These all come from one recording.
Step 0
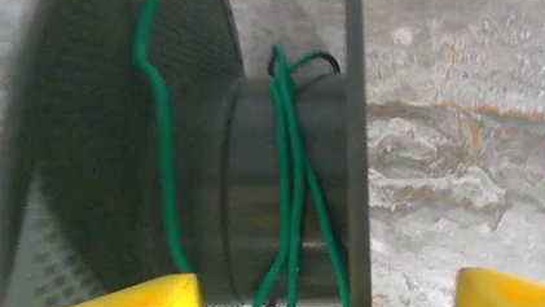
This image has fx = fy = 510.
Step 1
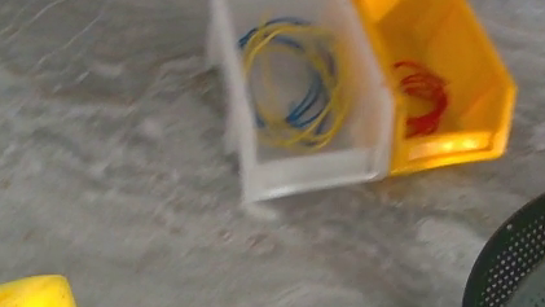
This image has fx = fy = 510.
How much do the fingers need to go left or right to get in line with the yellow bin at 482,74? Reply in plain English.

Relative to the jaws, the side-to-side position of the yellow bin at 482,74 is 5.7 in to the right.

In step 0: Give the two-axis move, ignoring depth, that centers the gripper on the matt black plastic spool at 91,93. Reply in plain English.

Depth aside, aligning with the matt black plastic spool at 91,93 needs a move of 2.3 in to the left and 0.8 in up.

